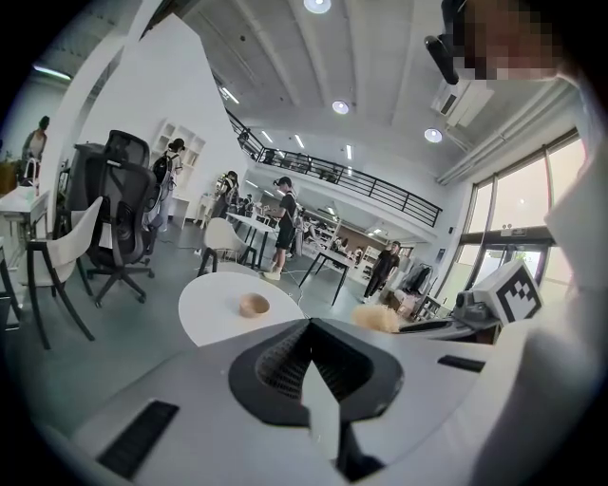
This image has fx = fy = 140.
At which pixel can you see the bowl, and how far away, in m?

(254, 305), 0.5 m

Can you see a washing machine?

No

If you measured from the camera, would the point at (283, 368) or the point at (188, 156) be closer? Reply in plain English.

The closer one is the point at (283, 368).

